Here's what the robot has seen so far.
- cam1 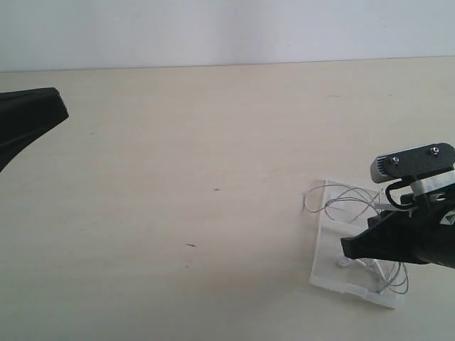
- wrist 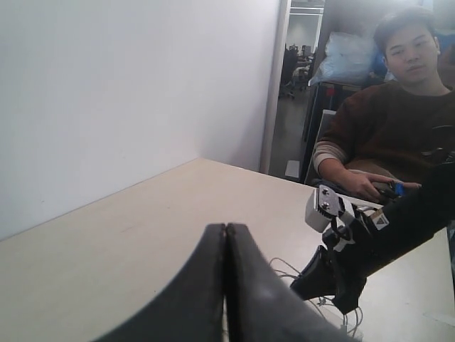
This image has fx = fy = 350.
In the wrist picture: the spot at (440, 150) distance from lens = 104.8 cm
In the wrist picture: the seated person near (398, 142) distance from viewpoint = 111.7 cm
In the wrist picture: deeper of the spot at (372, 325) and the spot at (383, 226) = the spot at (372, 325)
